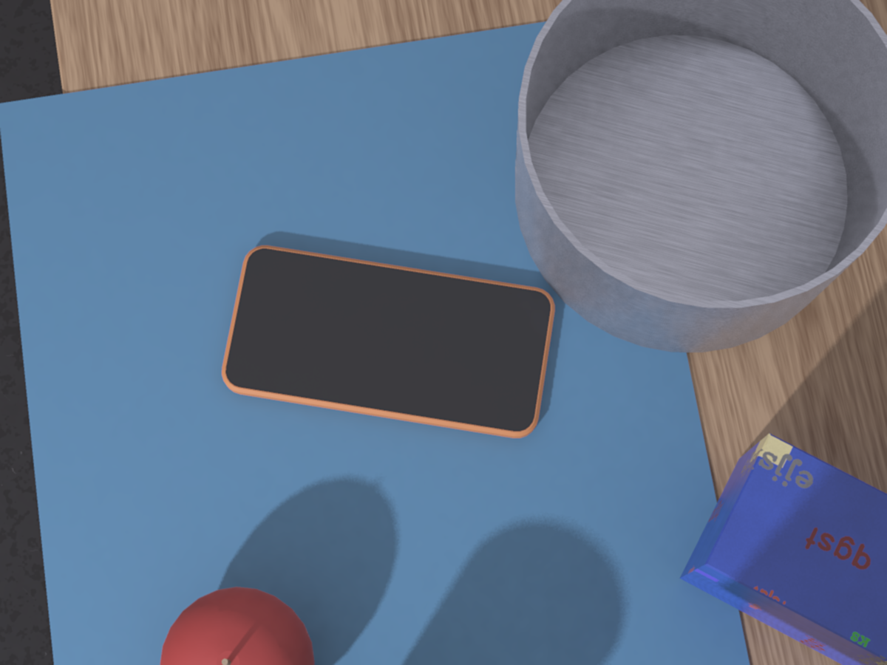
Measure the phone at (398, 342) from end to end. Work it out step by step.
Actual span ≈ 15.0 cm
Edge pixels: (232, 316), (545, 366)
Span in the image = √((545 - 232)² + (366 - 316)²) = 317 px
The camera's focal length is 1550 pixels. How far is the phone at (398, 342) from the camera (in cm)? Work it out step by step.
Depth = focal length × actual span / span in the image = 1550 × 15.0 / 317 = 73.3 cm
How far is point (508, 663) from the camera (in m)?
0.706
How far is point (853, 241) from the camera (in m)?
0.706
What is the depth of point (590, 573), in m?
0.716
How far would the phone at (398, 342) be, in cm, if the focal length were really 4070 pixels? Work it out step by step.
Depth = focal length × actual span / span in the image = 4070 × 15.0 / 317 = 192.6 cm
